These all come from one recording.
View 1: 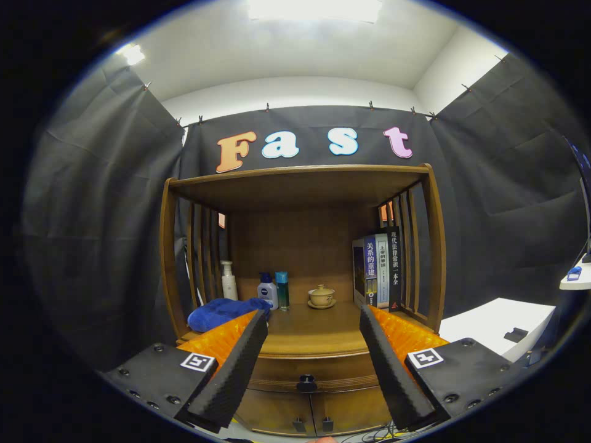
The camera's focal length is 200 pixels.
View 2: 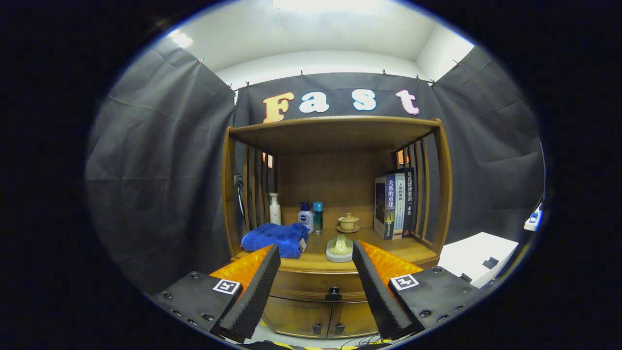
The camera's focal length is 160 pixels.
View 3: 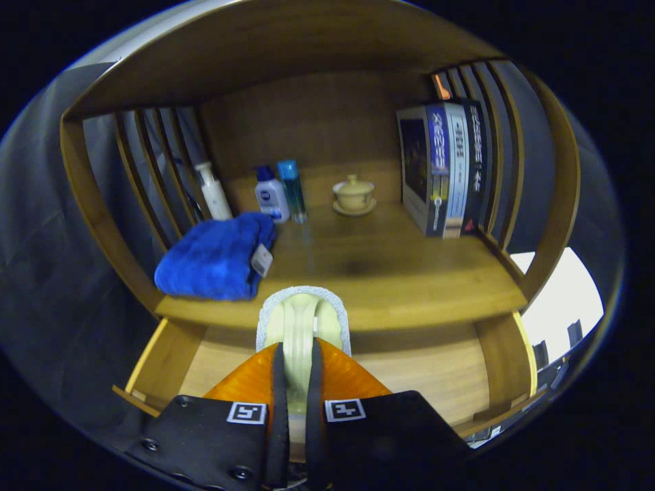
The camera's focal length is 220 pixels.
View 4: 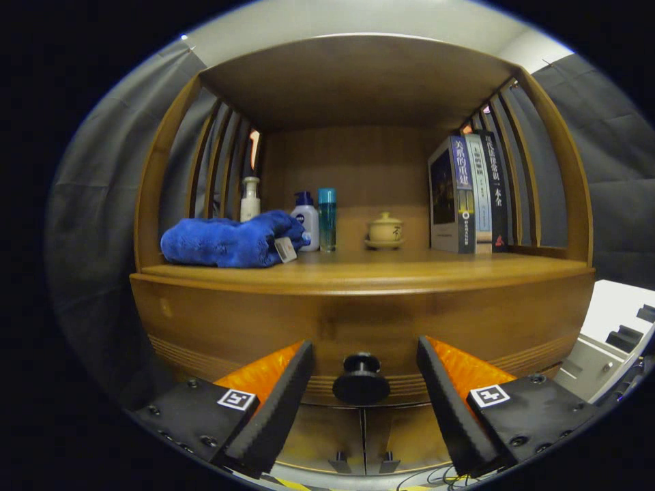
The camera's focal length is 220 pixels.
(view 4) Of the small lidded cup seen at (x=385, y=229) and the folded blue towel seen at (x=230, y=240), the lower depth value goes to the folded blue towel.
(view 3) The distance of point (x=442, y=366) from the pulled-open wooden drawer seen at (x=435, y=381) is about 3.0 cm.
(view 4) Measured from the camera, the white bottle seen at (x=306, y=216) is 45.1 cm away.
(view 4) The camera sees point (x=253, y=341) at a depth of 17.4 cm.
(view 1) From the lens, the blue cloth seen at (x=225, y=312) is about 40.0 cm away.
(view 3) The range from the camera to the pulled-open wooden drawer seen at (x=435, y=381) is 23.0 cm.
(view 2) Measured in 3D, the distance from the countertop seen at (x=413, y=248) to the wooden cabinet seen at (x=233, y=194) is 53.3 cm.
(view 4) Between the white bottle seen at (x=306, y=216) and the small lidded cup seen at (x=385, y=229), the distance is 16.1 cm.
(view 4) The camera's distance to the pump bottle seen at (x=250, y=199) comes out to 45.8 cm.
